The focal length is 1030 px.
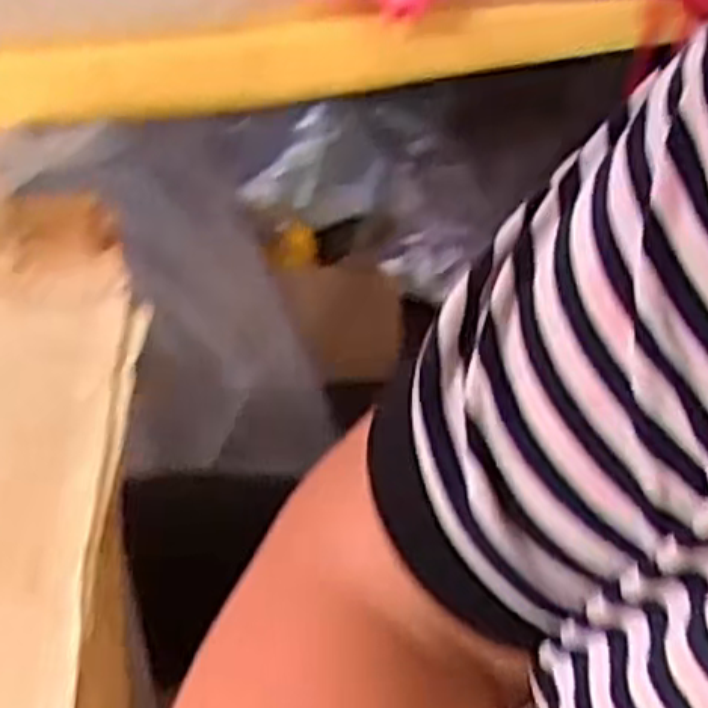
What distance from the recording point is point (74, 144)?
30.06 inches

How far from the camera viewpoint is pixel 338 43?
0.78 m

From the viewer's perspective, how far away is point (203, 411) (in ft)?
3.11

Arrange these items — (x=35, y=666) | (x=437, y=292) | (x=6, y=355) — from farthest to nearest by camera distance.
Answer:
(x=437, y=292)
(x=6, y=355)
(x=35, y=666)

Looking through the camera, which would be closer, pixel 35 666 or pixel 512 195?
pixel 35 666

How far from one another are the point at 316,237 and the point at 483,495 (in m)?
0.87

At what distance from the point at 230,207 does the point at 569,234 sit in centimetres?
102.0

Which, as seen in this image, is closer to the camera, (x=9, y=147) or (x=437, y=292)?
(x=9, y=147)

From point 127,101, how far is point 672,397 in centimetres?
68.4

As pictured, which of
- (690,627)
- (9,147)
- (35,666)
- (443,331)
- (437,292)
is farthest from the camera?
(437,292)

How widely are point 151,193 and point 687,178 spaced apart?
0.61 m

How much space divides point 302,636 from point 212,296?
0.64 meters

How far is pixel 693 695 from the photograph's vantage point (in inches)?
9.42

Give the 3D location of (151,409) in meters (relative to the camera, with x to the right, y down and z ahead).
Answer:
(-0.178, 0.049, 0.916)

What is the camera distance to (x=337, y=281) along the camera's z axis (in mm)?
1036

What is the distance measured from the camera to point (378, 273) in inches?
41.44

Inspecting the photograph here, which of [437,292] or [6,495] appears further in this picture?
[437,292]

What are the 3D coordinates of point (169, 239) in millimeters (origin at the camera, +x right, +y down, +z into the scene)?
(-149, -93, 831)

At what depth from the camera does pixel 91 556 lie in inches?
18.24

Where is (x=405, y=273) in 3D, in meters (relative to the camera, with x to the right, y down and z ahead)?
(0.053, -0.083, 1.061)

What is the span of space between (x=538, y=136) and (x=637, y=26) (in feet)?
0.98

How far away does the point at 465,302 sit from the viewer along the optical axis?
0.30 metres

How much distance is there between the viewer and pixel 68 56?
2.515 ft
